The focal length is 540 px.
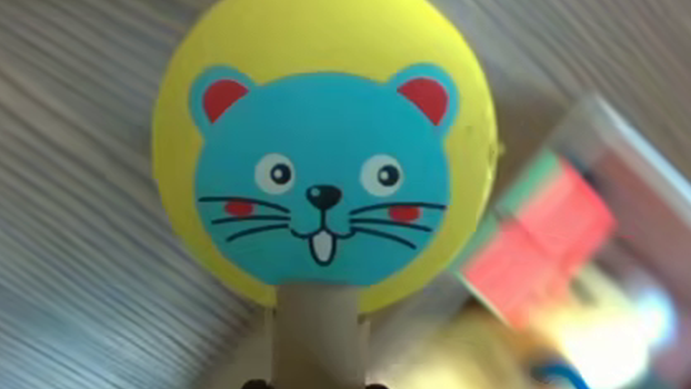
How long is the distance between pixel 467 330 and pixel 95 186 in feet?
0.481

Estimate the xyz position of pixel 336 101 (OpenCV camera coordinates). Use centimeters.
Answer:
(-0.1, -1.3, 7.4)

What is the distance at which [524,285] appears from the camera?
0.566ft

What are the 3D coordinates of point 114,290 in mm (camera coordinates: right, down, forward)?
(-91, 38, 205)

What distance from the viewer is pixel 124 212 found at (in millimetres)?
199

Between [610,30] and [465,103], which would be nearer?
[465,103]

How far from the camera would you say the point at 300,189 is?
78 millimetres

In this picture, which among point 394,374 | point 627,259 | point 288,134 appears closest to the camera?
point 288,134

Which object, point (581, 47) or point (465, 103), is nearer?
point (465, 103)

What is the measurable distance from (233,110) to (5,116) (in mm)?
151

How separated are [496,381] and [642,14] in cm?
15.3

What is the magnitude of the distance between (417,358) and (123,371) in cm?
12.0

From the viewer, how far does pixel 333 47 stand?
0.241 feet

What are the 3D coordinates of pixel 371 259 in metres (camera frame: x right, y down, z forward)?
(0.004, 0.010, 0.082)

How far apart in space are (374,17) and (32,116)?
0.525 ft

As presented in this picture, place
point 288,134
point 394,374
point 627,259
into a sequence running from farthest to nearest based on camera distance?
point 627,259 → point 394,374 → point 288,134

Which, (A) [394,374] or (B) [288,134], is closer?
(B) [288,134]

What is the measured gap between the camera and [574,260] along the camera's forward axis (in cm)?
17.5

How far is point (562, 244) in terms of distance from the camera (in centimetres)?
17.2

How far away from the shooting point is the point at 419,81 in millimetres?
76

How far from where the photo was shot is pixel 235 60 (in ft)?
0.243

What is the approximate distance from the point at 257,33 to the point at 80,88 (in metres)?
0.140

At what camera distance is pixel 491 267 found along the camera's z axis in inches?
6.62
